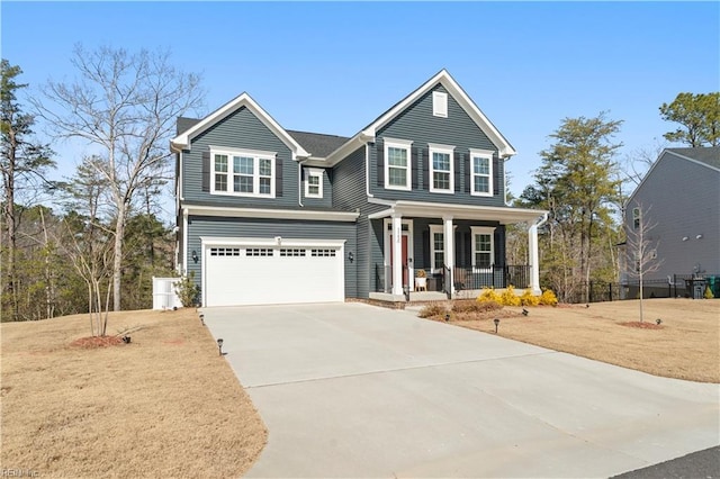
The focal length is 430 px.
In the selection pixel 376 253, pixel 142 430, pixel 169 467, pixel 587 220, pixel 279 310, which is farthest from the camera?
pixel 587 220

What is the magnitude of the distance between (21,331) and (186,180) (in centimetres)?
724

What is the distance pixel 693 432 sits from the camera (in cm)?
458

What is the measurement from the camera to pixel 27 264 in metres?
20.1

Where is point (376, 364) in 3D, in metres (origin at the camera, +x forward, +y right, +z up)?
(6.87, 0.26, -2.01)

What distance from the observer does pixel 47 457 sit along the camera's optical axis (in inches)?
137

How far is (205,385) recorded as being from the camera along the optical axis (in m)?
5.55

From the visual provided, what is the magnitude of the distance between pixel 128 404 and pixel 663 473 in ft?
17.2

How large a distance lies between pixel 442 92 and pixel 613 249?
30.0 meters

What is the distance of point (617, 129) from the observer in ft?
98.3

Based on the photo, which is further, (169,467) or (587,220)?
(587,220)

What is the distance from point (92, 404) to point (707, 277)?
85.7 feet

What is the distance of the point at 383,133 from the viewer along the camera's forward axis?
16625mm

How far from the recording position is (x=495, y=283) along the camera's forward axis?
18.1 m

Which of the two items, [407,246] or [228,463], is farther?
[407,246]

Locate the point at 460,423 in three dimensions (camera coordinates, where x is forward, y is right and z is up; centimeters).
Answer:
(458, 107, -196)

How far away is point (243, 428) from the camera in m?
4.21

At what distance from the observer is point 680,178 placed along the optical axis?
23.9 metres

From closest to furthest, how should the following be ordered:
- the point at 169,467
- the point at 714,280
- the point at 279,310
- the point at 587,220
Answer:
1. the point at 169,467
2. the point at 279,310
3. the point at 714,280
4. the point at 587,220

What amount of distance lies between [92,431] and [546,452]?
13.8 ft

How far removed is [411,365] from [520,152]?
52.2 ft

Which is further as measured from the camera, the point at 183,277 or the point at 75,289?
the point at 75,289

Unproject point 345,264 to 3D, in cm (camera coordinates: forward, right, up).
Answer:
(1717, -56, -101)
